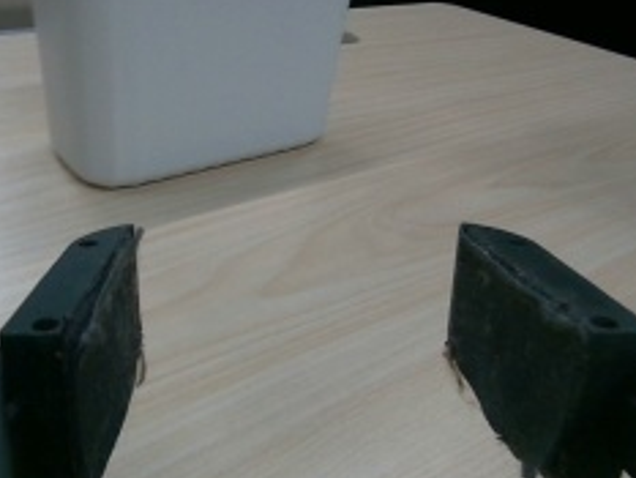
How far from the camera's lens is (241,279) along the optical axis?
0.726ft

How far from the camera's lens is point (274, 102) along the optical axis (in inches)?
11.36

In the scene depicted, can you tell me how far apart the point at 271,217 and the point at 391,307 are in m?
0.070

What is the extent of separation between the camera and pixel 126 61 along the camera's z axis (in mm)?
226

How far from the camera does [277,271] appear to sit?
0.229m

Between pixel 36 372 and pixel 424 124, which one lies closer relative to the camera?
pixel 36 372

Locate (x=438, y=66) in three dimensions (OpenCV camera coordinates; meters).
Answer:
(0.095, -0.139, 0.487)

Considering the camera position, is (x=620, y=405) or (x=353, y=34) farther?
(x=353, y=34)

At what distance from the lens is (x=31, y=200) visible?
24.3 centimetres

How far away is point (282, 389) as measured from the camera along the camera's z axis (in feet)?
0.592

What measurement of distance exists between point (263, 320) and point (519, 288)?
130 mm

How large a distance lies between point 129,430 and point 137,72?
0.141m

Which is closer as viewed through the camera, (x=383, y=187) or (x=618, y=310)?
(x=618, y=310)

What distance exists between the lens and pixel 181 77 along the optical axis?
246 mm

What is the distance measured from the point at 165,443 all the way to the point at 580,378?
11.7 centimetres

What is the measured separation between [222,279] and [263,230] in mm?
38

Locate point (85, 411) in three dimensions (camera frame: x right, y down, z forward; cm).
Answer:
(-2.9, 2.1, 7.1)

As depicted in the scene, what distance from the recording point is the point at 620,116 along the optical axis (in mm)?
441

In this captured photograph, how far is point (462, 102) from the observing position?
0.422 m

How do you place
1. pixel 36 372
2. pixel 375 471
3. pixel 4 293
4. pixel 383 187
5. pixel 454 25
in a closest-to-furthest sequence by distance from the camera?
1. pixel 36 372
2. pixel 375 471
3. pixel 4 293
4. pixel 383 187
5. pixel 454 25

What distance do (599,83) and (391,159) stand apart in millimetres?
270

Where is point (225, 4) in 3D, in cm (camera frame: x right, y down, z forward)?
(-3.9, -9.7, 24.0)

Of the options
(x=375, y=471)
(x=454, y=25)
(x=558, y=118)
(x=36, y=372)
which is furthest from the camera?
(x=454, y=25)
